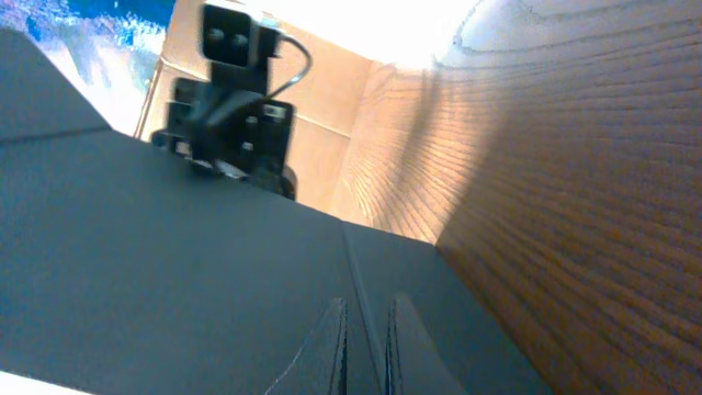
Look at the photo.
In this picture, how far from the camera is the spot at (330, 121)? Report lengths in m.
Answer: Around 0.976 m.
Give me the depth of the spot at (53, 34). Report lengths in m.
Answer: Around 0.877 m.
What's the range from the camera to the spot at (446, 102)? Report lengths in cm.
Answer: Around 35.1 cm.
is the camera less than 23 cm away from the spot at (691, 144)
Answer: Yes.
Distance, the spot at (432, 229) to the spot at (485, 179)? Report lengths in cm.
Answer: Around 7.8 cm.
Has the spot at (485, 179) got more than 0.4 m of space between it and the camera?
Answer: No.
